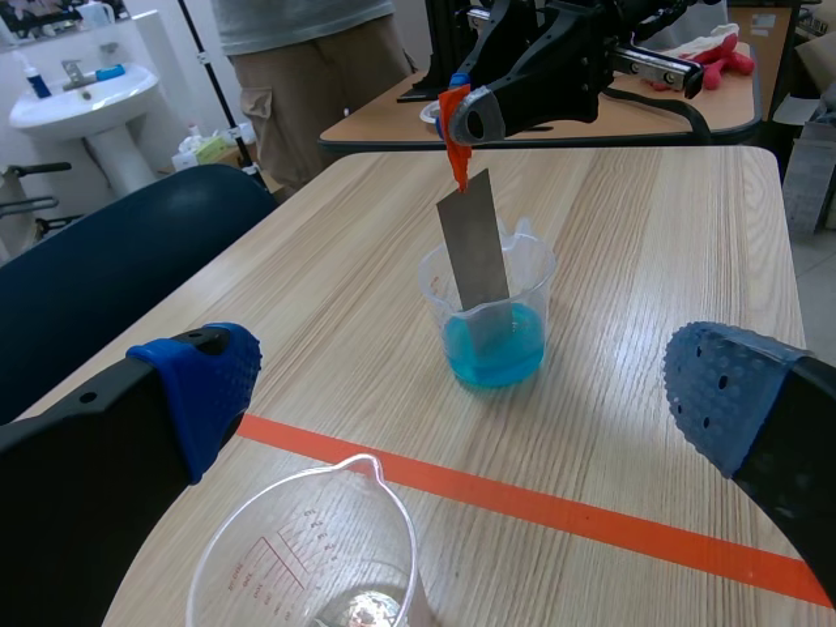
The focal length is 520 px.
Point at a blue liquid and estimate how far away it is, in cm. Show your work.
Position in the image: (512, 358)
Edges: (448, 359), (544, 336)
Apparent size = √((544 − 448)² + (359 − 336)²) = 99 px
True size ≈ 7.0 cm
Distance from the camera = focal length × true size / apparent size = 520 × 7.0 / 99 = 36.8 cm
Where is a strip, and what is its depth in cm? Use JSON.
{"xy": [762, 568], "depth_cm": 24.9}
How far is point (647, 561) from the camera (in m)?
0.262
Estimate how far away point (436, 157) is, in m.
0.752
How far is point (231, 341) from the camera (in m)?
0.102
